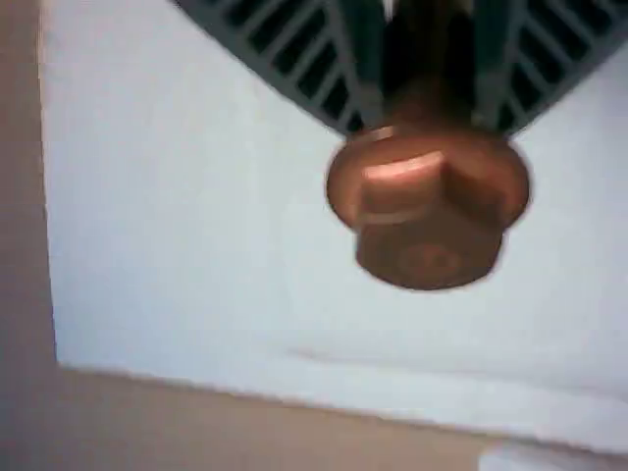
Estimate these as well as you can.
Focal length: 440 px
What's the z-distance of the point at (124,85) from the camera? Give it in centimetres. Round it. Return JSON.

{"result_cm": 30}

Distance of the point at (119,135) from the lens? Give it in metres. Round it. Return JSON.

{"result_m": 0.30}

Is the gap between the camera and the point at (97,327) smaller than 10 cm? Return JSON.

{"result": false}

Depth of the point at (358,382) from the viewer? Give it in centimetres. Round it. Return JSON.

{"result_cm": 33}

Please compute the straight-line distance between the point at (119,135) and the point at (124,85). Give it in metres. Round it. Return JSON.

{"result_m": 0.03}

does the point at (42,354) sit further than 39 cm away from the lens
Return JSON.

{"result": false}

